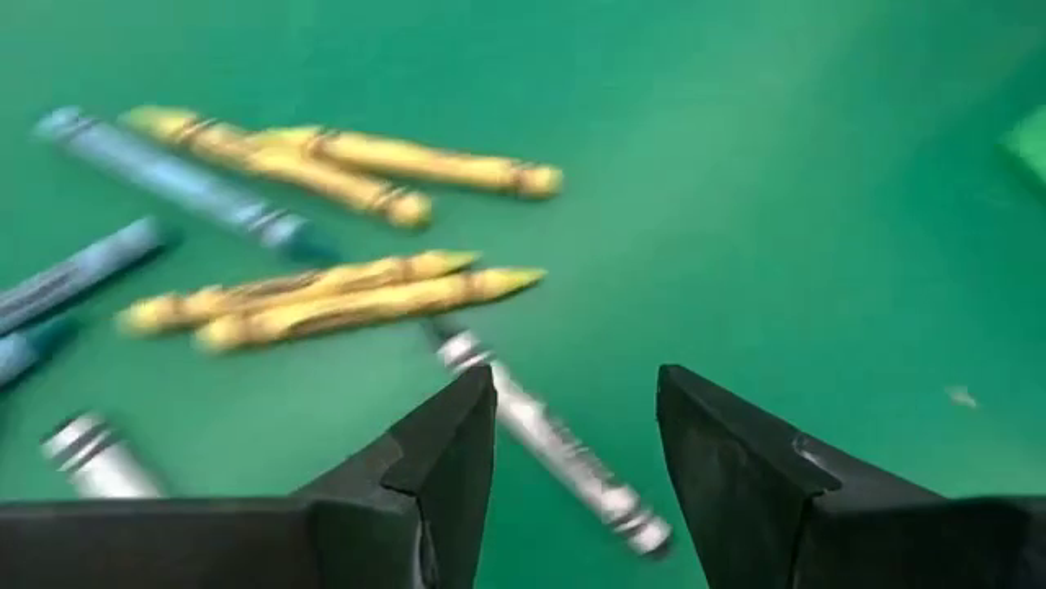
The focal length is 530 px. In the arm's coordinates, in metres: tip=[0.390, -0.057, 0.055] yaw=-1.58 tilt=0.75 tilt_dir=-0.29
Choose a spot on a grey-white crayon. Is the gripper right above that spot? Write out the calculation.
Grey-white crayon: at (554, 442)
Where the gripper would land: (522, 423)
Error right in the picture ≈ 0.010 m
Error up in the picture ≈ -0.005 m
Picture right, in the arm's axes = (cos(yaw), sin(yaw)) = (cos(-1.58), sin(-1.58)) = (-0.009, -1.000)
Picture up, in the arm's axes = (-sin(yaw), cos(yaw)) = (1.000, -0.009)
Move = error right · picture right + error up · picture up = 0.010 · (-0.009, -1.000) + (-0.005) · (1.000, -0.009) = (-0.005, -0.010) m
Target = tip + move = (0.390, -0.057) + (-0.005, -0.010) = (0.385, -0.067) m
Distance to move = √((-0.005)² + (-0.010)²) = 0.011 m
Lined up (within 0.02 m)? 0.011 < 0.02, so yes
